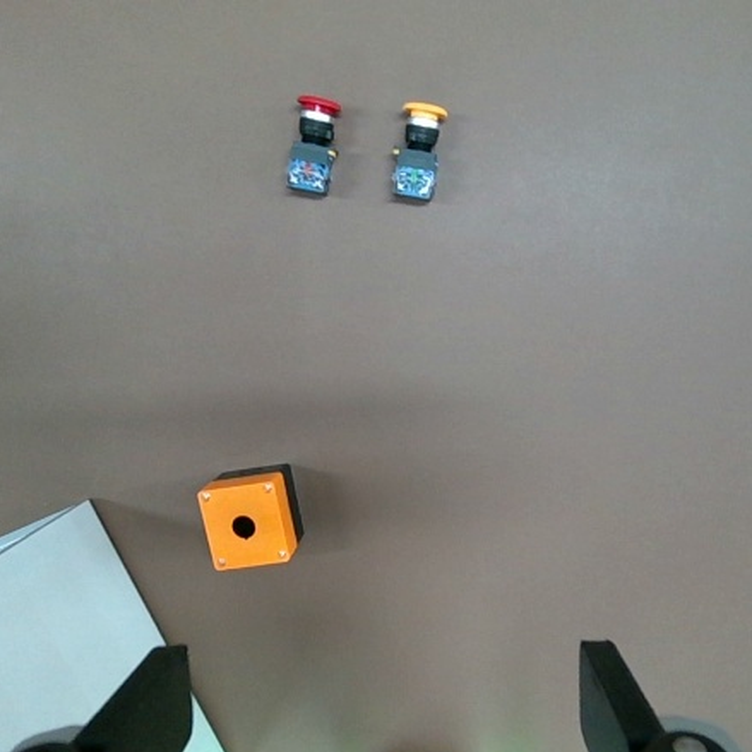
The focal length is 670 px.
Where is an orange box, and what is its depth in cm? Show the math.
Position in the image: (247, 506)
Edges: (206, 527), (299, 509)
Size in the image = sqrt((299 - 206)**2 + (527 - 509)**2) = 95 px
Actual size ~ 8.6 cm
Distance from the camera = focal length * actual size / size in the image = 670 * 8.6 / 95 = 60.7 cm
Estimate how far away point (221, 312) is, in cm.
62.3
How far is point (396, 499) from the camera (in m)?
0.65
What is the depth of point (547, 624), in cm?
67.2
